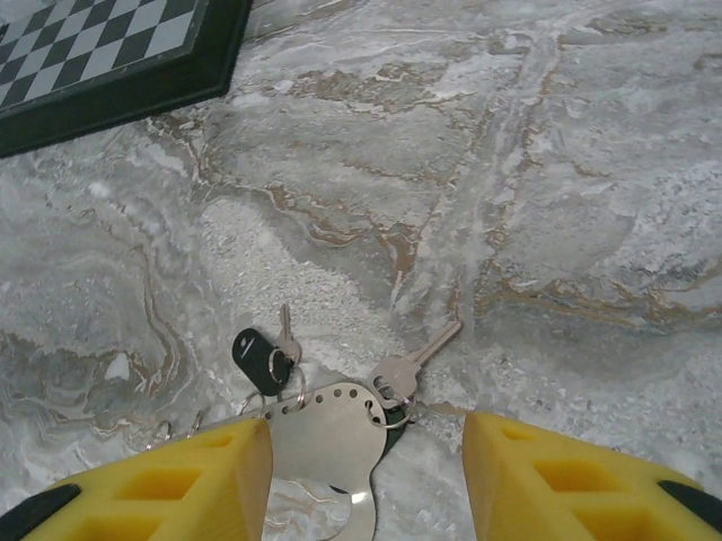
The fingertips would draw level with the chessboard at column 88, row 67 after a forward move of 36.7 cm.
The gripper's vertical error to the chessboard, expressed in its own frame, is 7.1 cm up.
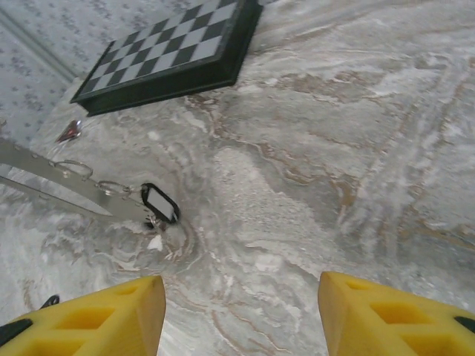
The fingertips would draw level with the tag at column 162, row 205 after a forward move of 18.8 cm.
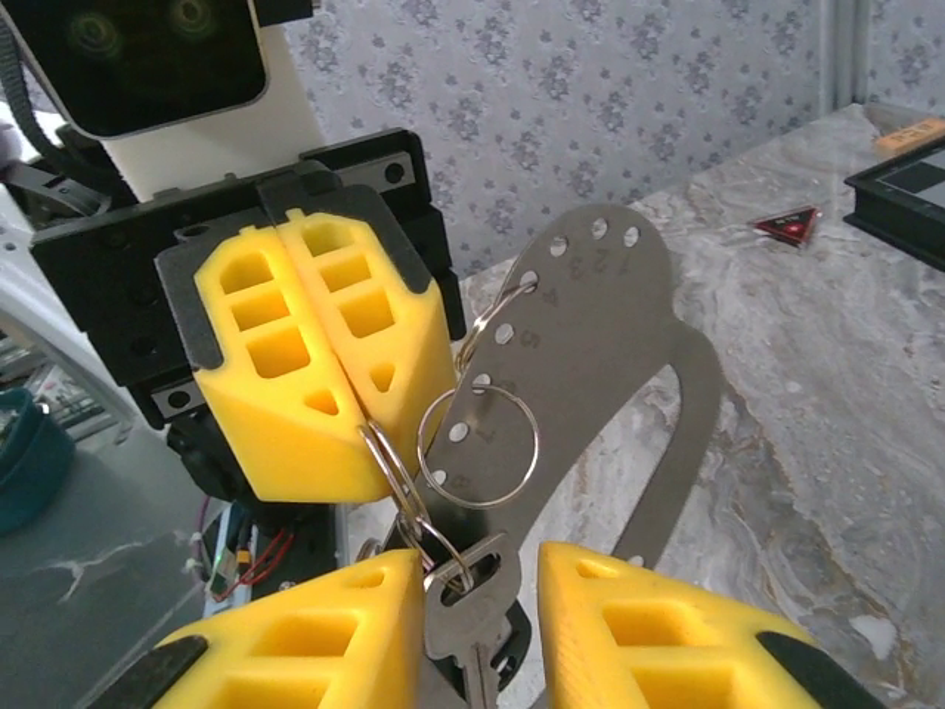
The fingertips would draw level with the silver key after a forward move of 0.9 cm.
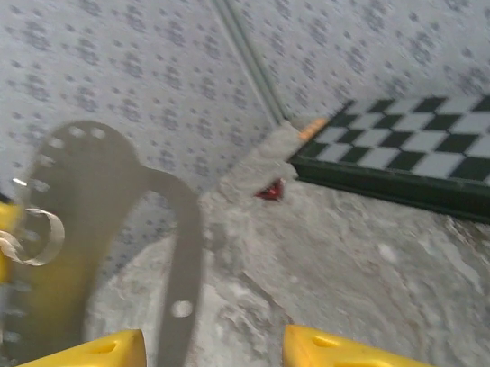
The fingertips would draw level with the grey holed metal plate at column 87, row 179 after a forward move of 7.3 cm.
